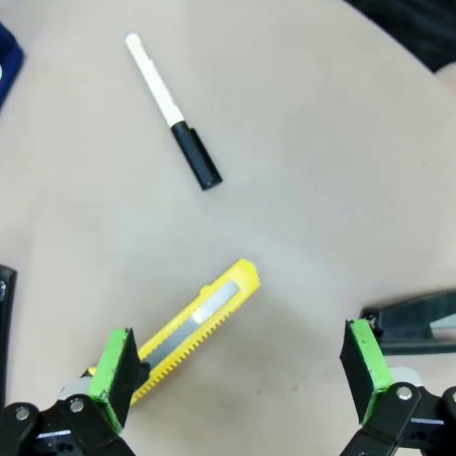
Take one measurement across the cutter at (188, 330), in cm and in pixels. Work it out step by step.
Actual size ≈ 2.4 cm
Opposite edges: (175, 316), (201, 344)
Size in pixels = √((201 - 175)² + (344 - 316)²) = 38 px
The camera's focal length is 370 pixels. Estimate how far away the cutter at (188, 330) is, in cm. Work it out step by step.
Depth = focal length · actual size / size in pixels = 370 · 2.4 / 38 = 23.4 cm
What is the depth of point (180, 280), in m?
0.245
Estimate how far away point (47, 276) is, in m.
0.235
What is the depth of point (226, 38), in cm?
26.7
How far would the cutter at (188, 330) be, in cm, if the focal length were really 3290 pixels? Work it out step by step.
Depth = focal length · actual size / size in pixels = 3290 · 2.4 / 38 = 207.8 cm
